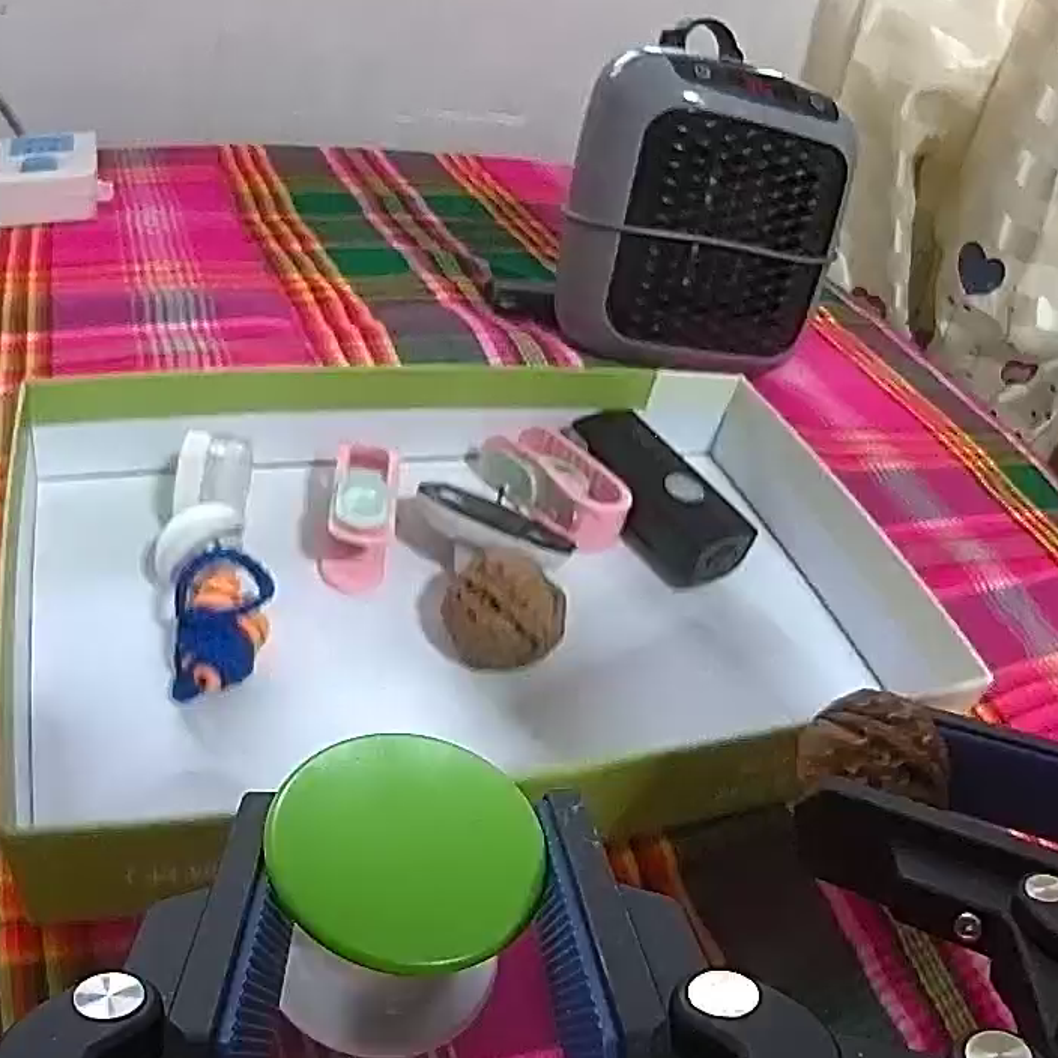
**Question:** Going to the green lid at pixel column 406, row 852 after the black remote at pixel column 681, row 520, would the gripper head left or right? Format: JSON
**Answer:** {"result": "left"}

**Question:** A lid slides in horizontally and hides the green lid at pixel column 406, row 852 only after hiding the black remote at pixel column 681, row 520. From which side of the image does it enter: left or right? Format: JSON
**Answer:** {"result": "right"}

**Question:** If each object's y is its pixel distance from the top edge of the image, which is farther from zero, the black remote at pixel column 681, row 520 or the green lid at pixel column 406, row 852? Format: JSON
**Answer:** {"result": "the green lid"}

